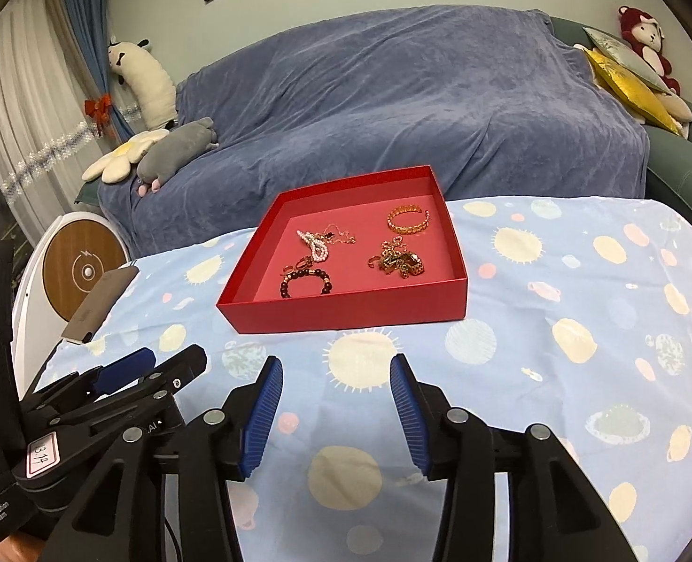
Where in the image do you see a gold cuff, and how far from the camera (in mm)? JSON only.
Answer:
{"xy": [407, 220], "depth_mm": 379}

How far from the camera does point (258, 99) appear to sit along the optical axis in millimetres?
1117

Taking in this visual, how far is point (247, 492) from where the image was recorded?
0.565 ft

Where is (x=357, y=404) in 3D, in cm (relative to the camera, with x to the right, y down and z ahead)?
(1.0, 9.8, 21.7)

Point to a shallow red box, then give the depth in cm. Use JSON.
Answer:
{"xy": [348, 309], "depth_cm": 25.2}

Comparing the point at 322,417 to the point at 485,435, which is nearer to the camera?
the point at 485,435

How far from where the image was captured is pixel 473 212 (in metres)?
0.363

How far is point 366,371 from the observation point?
236mm

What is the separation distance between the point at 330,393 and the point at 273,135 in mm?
1069

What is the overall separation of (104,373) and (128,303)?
14.58 inches

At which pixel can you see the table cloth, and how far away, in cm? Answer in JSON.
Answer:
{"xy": [569, 356], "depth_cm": 18.5}

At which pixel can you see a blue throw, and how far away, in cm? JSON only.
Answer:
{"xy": [405, 98], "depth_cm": 90.8}

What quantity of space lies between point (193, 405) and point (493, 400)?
275 millimetres

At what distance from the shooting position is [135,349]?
1.064ft

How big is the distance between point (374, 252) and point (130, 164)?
1.304 m

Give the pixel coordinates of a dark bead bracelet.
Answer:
[305, 282]

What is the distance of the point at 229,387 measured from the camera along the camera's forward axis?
9.98 inches

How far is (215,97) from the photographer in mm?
1199

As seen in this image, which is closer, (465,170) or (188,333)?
(188,333)

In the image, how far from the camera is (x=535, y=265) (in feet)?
0.882

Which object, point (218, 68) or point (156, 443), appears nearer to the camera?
point (156, 443)

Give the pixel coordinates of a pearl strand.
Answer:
(314,245)

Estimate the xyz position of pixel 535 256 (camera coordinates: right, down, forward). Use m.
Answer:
(0.216, -0.028, 0.277)
